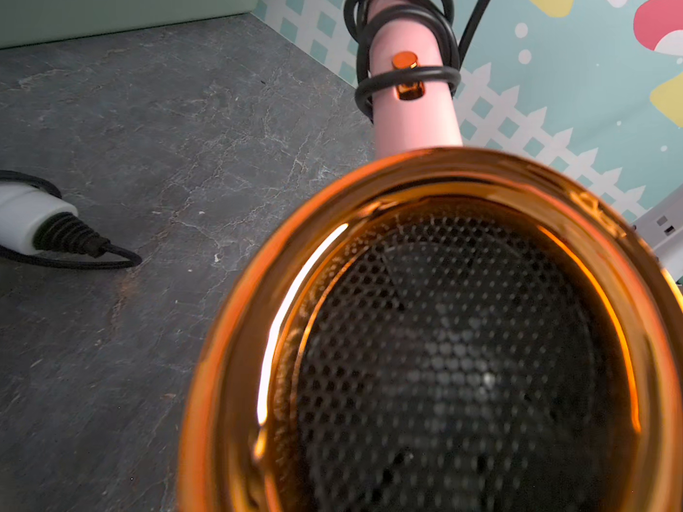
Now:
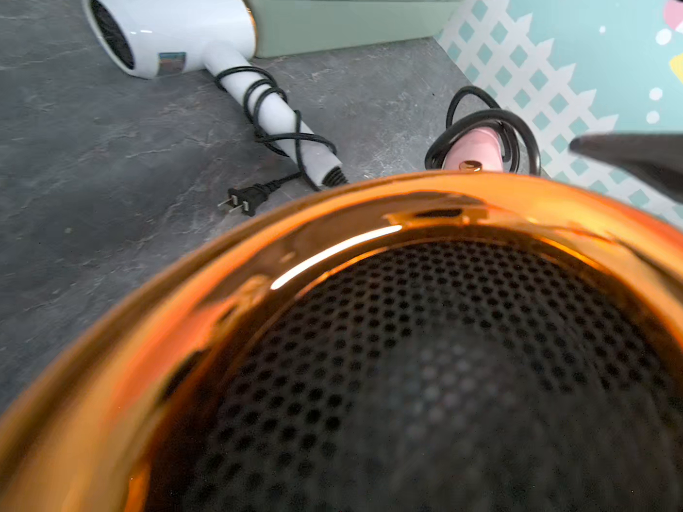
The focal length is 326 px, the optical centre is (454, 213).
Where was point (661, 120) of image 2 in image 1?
[534, 57]
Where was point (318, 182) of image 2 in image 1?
[22, 245]
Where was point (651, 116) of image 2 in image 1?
[523, 56]
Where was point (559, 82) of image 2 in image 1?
hidden
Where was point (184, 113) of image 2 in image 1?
out of view
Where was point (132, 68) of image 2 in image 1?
out of view
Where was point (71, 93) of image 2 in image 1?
out of view
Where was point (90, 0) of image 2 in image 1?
out of view
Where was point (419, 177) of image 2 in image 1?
moved
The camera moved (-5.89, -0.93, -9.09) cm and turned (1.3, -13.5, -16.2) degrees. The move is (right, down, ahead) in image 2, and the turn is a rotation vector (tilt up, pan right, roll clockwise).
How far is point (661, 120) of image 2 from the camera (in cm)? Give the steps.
In image 1: (534, 57)
Lens distortion: small, but non-square pixels can throw off triangulation
Estimated depth ~ 58.1 cm
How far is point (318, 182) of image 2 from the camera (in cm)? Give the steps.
In image 1: (22, 245)
Lens distortion: small
With the camera's turn undone = (22, 245) rotated by (-1.3, 13.5, 16.2) degrees = (191, 159)
Shift in x = 191 - 318 = -127 px
Pixels from centre = 191 - 454 = -263 px
Depth = (focal length * move right - pixels from centre * move ahead) / shift = (326 * (-5.89) - (-263) * (-9.09)) / (-127) = (-1920.14 - 2390.67) / (-127) = -4310.81 / (-127) = 33.9 cm
